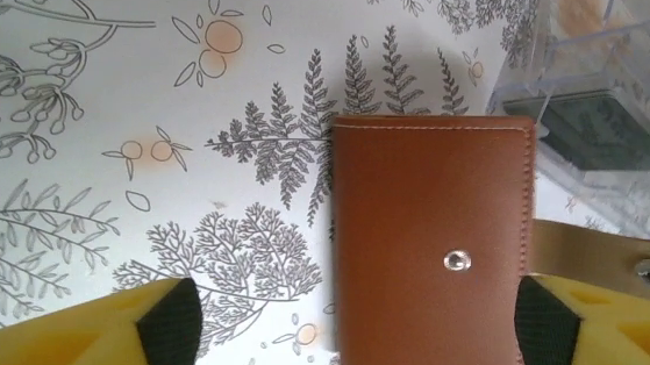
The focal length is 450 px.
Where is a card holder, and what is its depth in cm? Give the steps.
Position in the image: (433, 253)
Edges: (335, 253), (528, 256)
Apparent size = sqrt((528 - 335)^2 + (256 - 253)^2) = 193 px
True size: about 7.0 cm
Depth = focal length * true size / apparent size = 450 * 7.0 / 193 = 16.3 cm
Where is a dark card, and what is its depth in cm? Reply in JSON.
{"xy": [607, 131], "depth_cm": 21.6}
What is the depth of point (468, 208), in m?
0.157
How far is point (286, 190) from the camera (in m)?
0.173
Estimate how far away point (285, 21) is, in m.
0.166
